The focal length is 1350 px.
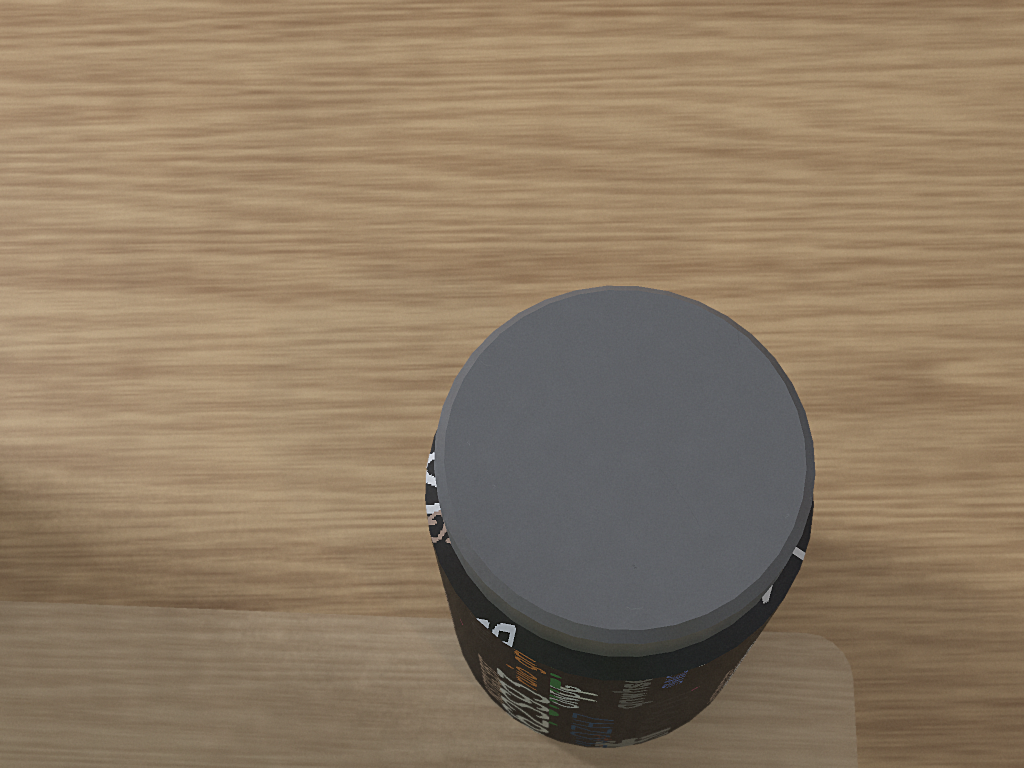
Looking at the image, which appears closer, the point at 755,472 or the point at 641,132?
the point at 755,472

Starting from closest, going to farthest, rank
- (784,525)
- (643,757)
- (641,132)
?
1. (784,525)
2. (643,757)
3. (641,132)

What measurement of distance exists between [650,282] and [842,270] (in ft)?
0.182

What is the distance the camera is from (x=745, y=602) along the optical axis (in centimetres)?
23.9

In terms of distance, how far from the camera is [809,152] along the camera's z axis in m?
0.405

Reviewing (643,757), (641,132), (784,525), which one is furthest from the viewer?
(641,132)

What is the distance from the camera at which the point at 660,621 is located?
236 mm

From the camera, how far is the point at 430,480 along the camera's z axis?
267mm

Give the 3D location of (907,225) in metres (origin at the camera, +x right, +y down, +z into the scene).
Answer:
(0.115, -0.046, 0.395)

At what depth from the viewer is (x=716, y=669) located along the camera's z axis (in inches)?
10.59

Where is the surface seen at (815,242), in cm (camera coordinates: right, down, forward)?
(8.8, -4.1, 39.3)

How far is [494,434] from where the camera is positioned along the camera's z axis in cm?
25.0

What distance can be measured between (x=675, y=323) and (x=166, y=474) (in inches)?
6.72

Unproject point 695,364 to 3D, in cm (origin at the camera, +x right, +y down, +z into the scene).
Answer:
(3.5, -0.4, 25.5)

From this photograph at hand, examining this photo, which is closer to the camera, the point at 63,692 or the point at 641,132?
the point at 63,692

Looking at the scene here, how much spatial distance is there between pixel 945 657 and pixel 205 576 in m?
0.193

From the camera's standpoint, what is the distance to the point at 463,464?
0.248 meters

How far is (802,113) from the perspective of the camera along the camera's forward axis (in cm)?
41.0

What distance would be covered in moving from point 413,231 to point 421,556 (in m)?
0.098

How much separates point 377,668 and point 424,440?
0.063 meters

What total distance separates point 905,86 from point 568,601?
9.62 inches

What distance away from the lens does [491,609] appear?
255 millimetres

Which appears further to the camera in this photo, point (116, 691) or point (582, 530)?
point (116, 691)
